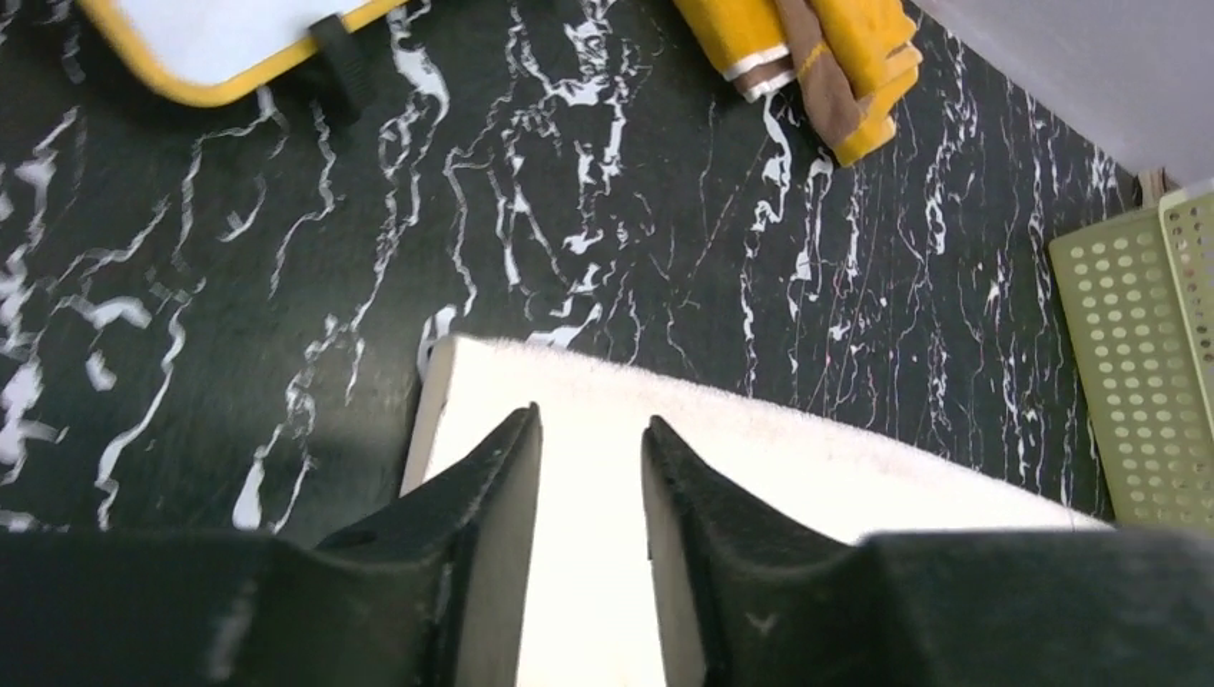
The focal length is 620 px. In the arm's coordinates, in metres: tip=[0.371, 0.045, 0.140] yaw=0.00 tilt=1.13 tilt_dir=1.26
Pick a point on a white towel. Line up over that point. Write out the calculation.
White towel: pixel (853, 483)
Spot straight below the gripper: (448, 436)
Gap right in the picture ≈ 0.261 m
Gap up in the picture ≈ -0.026 m
Picture right, in the arm's axes = (cos(yaw), sin(yaw)) = (cos(0.00), sin(0.00)) = (1.000, 0.000)
Picture up, in the arm's axes = (-sin(yaw), cos(yaw)) = (0.000, 1.000)
Move = gap right * picture right + gap up * picture up = 0.261 * (1.000, 0.000) + (-0.026) * (0.000, 1.000) = (0.261, -0.026) m
Goal = tip + move = (0.371, 0.045) + (0.261, -0.026) = (0.632, 0.019) m
Length of the move = sqrt(0.261^2 + (-0.026)^2) = 0.262 m
Lined up already (within 0.02 m)? 0.262 >= 0.02, so no
